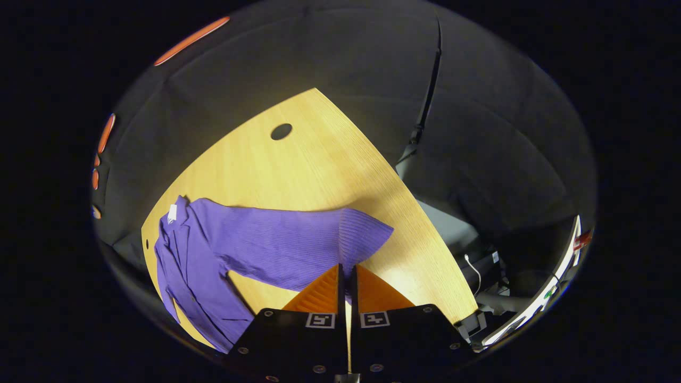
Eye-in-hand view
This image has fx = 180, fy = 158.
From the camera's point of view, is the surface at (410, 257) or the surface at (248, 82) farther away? surface at (248, 82)
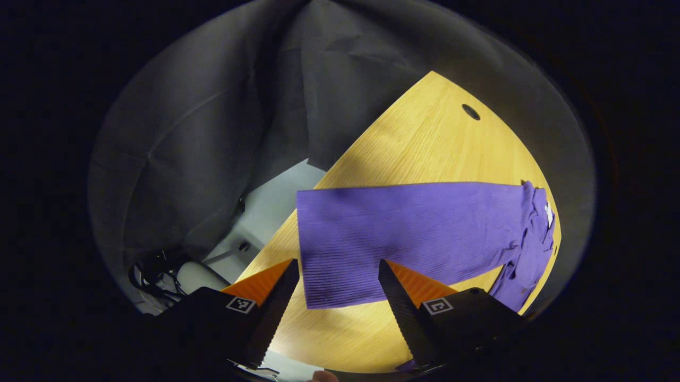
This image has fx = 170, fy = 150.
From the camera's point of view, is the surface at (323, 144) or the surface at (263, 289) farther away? surface at (323, 144)
